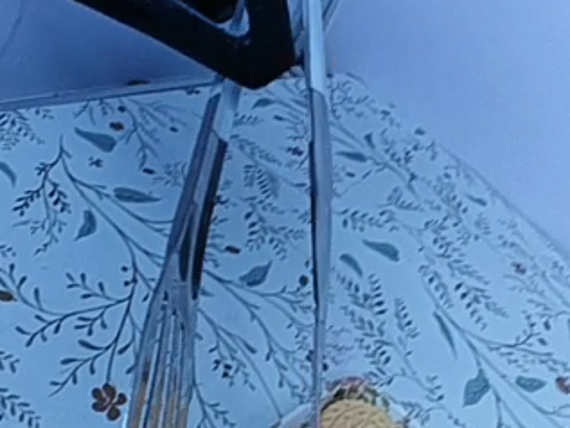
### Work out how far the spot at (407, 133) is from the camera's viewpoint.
~24.7 in

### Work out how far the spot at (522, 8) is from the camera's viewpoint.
~21.3 in

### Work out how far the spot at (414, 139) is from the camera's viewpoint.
~24.6 in

